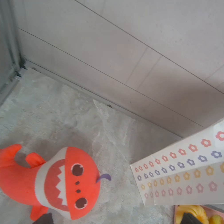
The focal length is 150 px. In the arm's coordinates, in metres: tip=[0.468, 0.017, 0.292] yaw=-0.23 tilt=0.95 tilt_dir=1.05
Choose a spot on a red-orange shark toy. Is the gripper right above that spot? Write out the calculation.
Red-orange shark toy: pixel (61, 185)
Spot straight below the gripper: (73, 211)
Offset right in the image ~ -0.027 m
Offset up in the image ~ 0.040 m
Image right, in the arm's axes = (cos(yaw), sin(yaw)) = (cos(-0.23), sin(-0.23)) = (0.974, -0.228)
Image up, in the arm's axes = (-sin(yaw), cos(yaw)) = (0.228, 0.974)
Move = offset right * image right + offset up * image up = -0.027 * (0.974, -0.228) + 0.040 * (0.228, 0.974) = (-0.017, 0.045) m
New position = tip + move = (0.468, 0.017) + (-0.017, 0.045) = (0.451, 0.062) m
Distance to move = sqrt((-0.017)**2 + 0.045**2) = 0.048 m
Lined up (within 0.02 m)? 0.048 >= 0.02, so no
